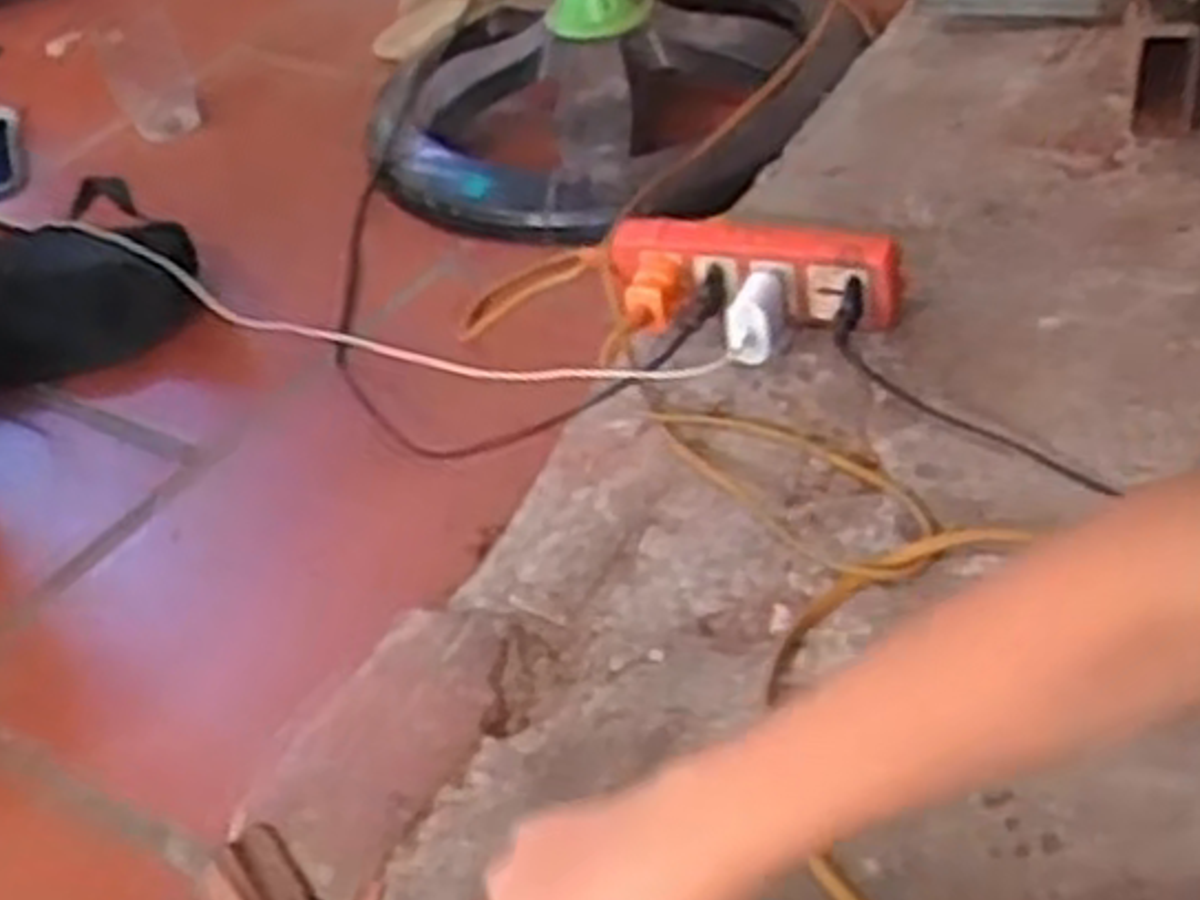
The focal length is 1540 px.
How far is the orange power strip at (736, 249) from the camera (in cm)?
101.4
